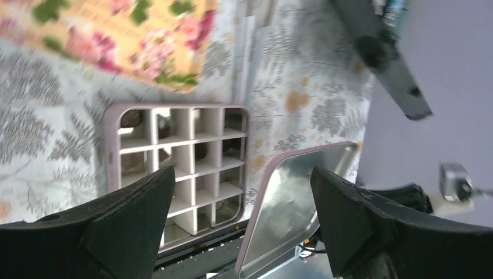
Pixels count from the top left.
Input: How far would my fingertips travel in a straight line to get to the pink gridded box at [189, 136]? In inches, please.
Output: 7.4 inches
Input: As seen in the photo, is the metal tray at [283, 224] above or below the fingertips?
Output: below
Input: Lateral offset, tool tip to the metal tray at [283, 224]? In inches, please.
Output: 2.0 inches to the right
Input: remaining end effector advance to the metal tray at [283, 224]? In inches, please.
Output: 2.0 inches
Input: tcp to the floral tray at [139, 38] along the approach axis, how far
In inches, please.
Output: 8.0 inches
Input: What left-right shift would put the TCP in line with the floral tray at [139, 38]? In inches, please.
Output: 5.0 inches to the left
